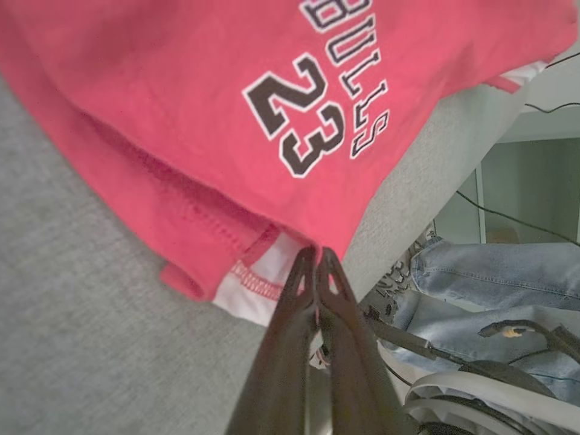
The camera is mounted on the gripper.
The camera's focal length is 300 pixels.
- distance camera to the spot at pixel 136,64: 7.2 cm.
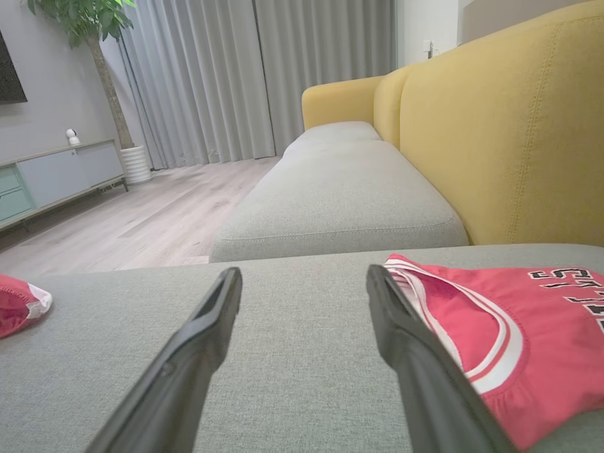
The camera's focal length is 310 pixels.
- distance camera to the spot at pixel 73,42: 284.1 cm.
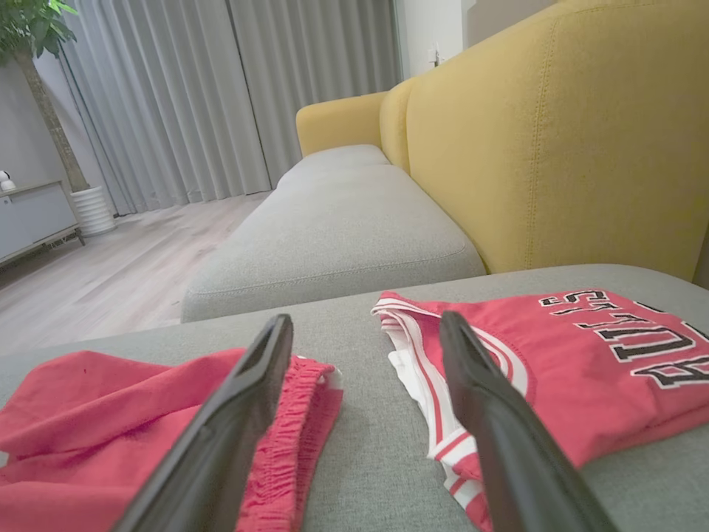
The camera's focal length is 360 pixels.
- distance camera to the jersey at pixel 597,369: 21.8 cm.
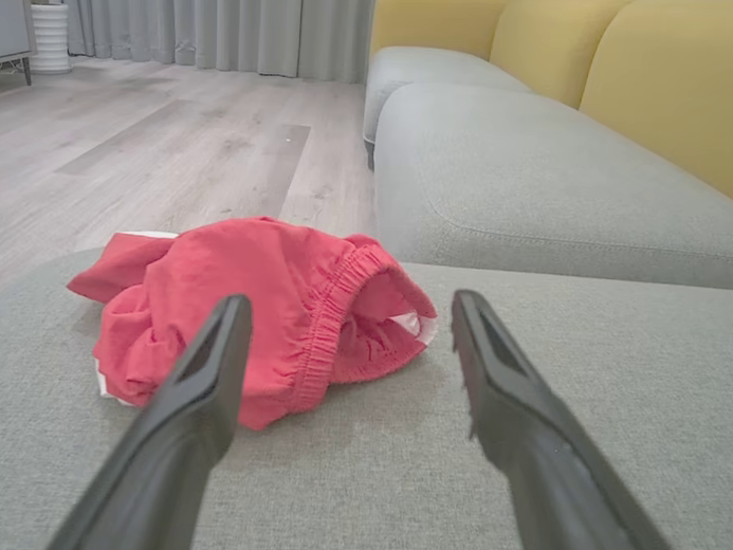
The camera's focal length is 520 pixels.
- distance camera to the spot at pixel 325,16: 342.5 cm.
